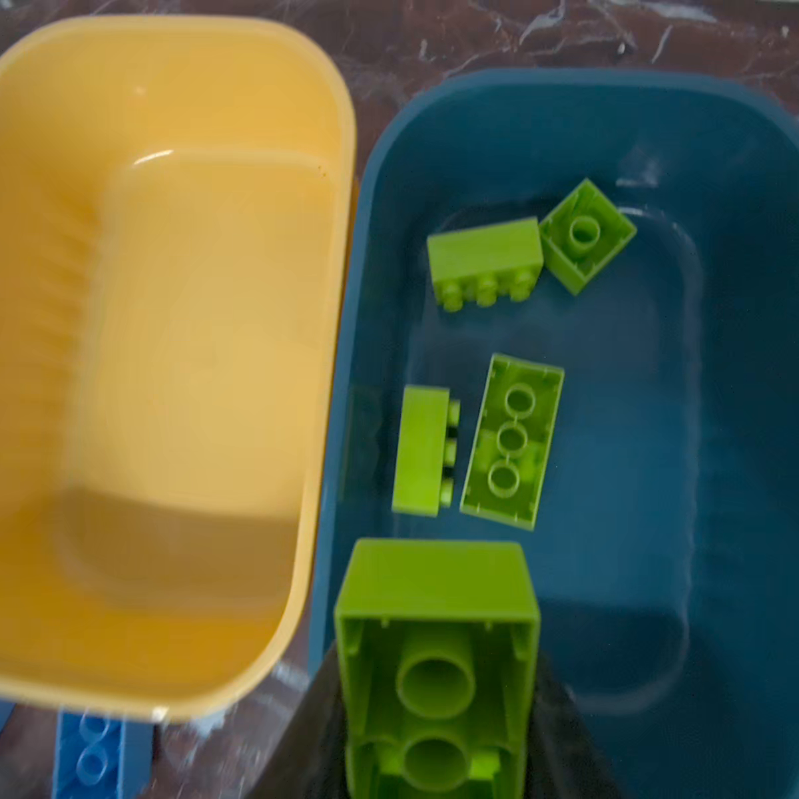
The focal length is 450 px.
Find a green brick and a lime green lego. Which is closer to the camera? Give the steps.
Green brick: at (430, 411), depth ≈ 18.6 cm
Lime green lego: at (435, 606), depth ≈ 7.1 cm
Comparison: 7.1 < 18.6
Answer: lime green lego
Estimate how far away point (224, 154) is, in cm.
23.3
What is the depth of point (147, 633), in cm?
19.2
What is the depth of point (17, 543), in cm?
20.3
